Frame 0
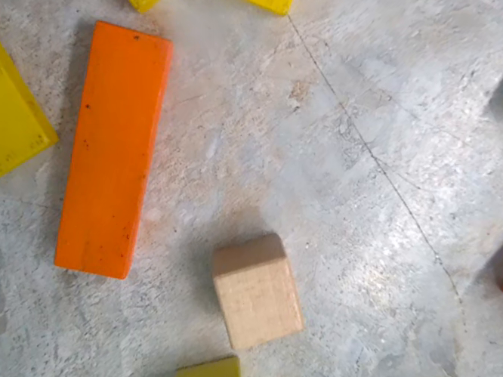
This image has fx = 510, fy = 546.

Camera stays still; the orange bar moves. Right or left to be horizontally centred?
right
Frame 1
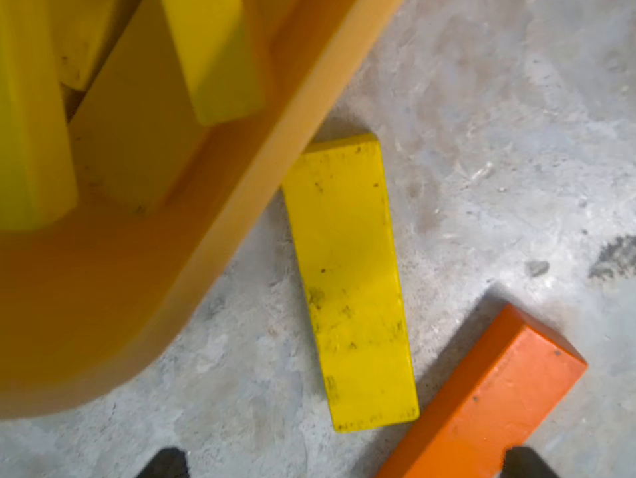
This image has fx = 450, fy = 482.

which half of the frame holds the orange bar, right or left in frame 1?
right
